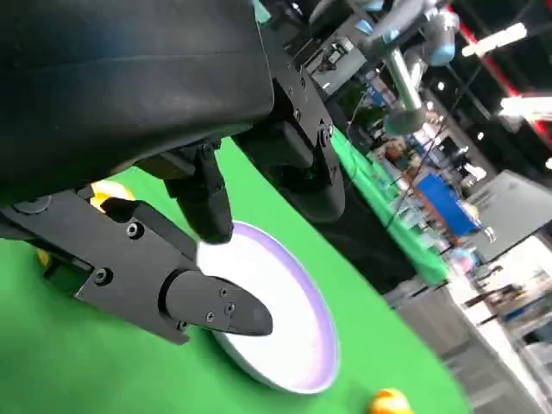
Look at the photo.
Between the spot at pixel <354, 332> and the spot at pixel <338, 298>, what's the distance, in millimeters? Just about 58 mm.
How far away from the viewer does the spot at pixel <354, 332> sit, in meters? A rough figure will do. 0.50 m, roughly.
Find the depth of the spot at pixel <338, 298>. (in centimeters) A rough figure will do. Close to 54 cm.
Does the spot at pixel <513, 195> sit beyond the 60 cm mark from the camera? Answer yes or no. Yes
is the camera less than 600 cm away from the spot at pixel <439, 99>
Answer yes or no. Yes
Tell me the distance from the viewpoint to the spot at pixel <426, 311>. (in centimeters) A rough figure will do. About 124 cm.
